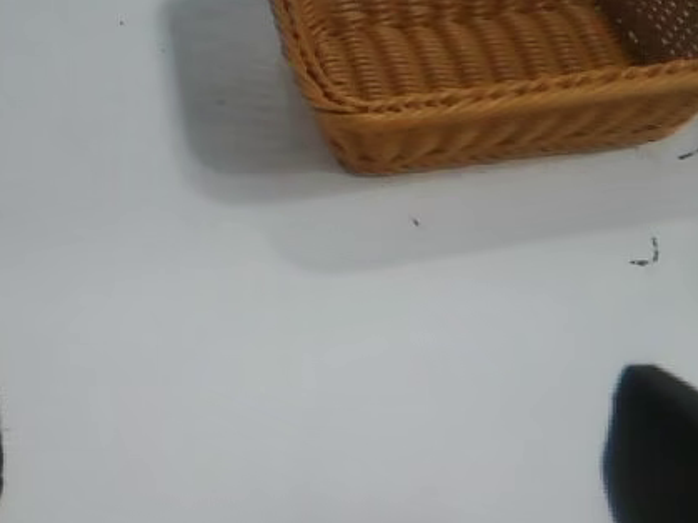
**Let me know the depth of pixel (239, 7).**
about 543 mm

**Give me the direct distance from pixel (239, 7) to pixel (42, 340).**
about 261 mm

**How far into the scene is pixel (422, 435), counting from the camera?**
about 376 mm

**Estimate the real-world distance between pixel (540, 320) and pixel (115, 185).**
about 225 mm

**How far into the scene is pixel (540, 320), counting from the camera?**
about 416 mm

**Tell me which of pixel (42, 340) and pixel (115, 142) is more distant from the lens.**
pixel (115, 142)

